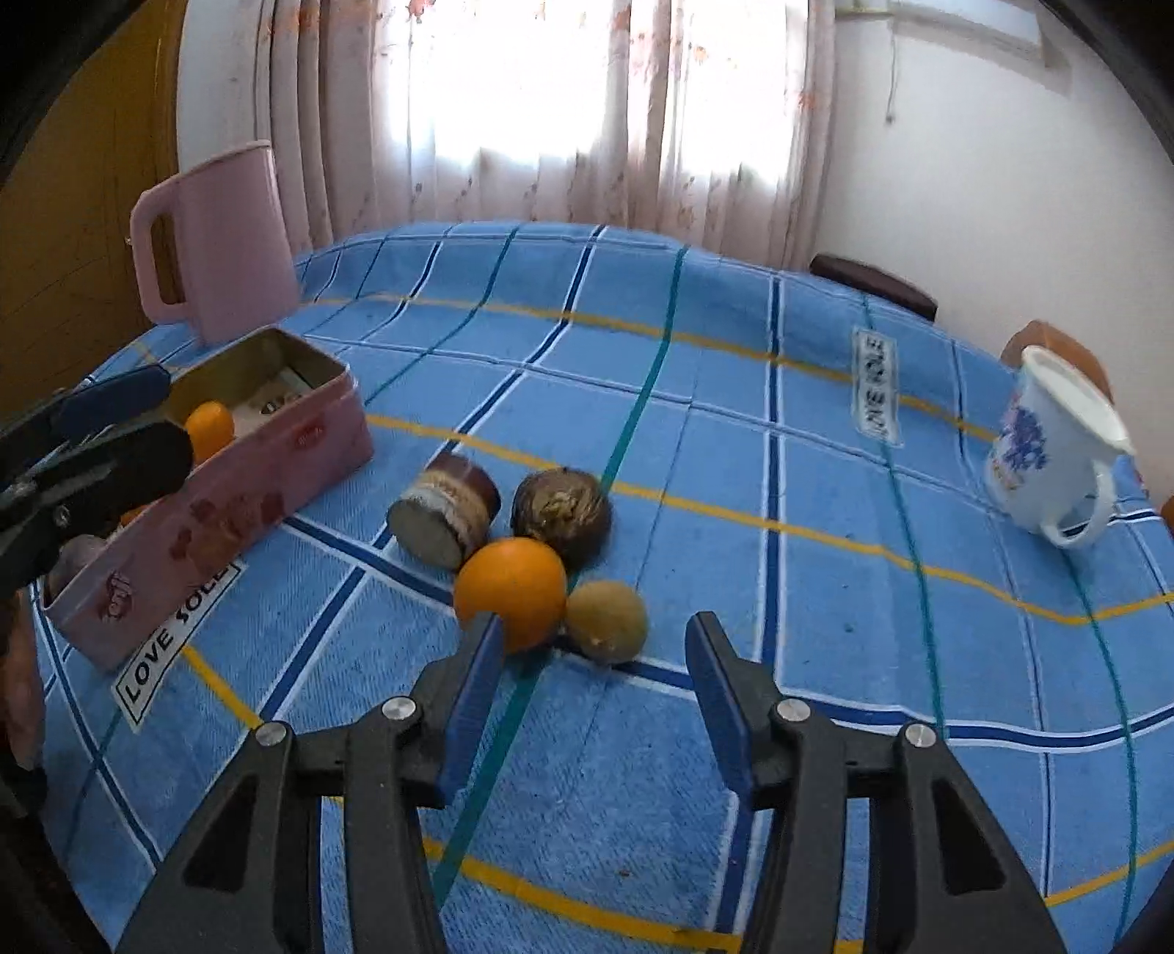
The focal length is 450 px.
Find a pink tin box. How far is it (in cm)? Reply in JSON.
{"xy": [221, 507], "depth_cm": 14.4}
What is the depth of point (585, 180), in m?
1.115
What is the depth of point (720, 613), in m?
0.152
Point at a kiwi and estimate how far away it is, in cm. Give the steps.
Location: (607, 621)
Endpoints: (565, 615), (649, 630)
Apparent size = √((649 - 565)² + (630 - 615)²) = 85 px
Real size ≈ 2.6 cm
Distance from the camera = focal length · real size / apparent size = 450 · 2.6 / 85 = 13.8 cm
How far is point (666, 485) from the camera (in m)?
0.200
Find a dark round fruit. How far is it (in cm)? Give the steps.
Location: (562, 514)
Endpoints: (521, 482), (607, 544)
Apparent size = √((607 - 521)² + (544 - 482)²) = 106 px
Real size ≈ 4.0 cm
Distance from the camera = focal length · real size / apparent size = 450 · 4.0 / 106 = 17.0 cm
